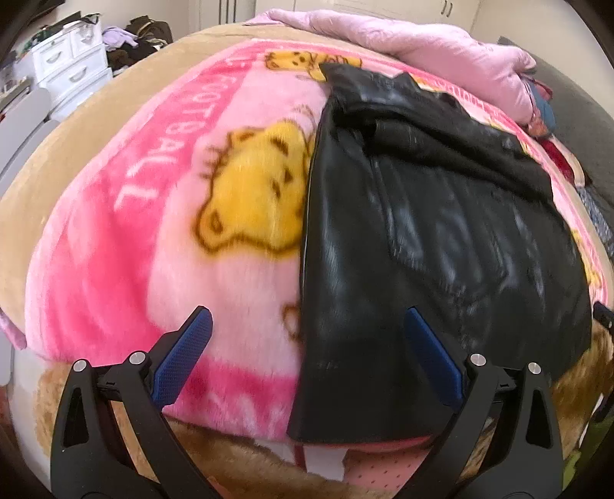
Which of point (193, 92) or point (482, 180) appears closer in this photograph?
point (482, 180)

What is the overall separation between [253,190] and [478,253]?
0.182 meters

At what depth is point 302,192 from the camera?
17.6cm

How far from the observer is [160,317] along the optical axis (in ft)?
0.373

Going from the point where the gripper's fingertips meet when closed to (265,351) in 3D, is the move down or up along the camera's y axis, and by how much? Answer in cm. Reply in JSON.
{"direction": "down", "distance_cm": 2.0}

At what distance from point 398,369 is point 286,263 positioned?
0.294ft

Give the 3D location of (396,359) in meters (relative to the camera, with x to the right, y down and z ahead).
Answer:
(0.048, 0.061, 0.109)

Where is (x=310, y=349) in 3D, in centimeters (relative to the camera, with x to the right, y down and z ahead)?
(0.2, 4.9, 10.4)

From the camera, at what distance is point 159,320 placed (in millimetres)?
113

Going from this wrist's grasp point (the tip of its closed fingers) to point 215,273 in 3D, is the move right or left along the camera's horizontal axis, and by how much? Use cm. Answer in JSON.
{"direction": "left", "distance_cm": 5.1}

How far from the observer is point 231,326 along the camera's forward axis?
0.113m

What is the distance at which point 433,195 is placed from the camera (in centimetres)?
18.6

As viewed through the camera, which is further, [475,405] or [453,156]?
[453,156]

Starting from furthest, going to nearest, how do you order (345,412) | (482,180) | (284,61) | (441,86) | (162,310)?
1. (441,86)
2. (284,61)
3. (482,180)
4. (162,310)
5. (345,412)

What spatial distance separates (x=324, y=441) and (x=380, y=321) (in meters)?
0.070

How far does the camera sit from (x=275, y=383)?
0.105 meters

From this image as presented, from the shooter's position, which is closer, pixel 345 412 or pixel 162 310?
pixel 345 412

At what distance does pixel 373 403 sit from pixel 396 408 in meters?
0.014

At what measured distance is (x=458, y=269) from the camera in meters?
0.147

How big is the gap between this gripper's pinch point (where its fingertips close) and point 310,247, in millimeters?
33

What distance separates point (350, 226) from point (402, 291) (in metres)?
0.052

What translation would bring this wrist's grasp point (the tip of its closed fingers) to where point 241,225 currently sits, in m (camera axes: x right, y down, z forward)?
(-0.039, -0.046, 0.007)

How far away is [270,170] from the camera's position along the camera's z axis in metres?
0.164

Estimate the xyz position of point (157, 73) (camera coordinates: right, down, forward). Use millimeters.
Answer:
(-330, -378, 341)

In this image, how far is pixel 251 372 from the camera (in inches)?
4.14

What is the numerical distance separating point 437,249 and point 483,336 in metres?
0.074

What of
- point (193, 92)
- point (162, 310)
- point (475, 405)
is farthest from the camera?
point (193, 92)
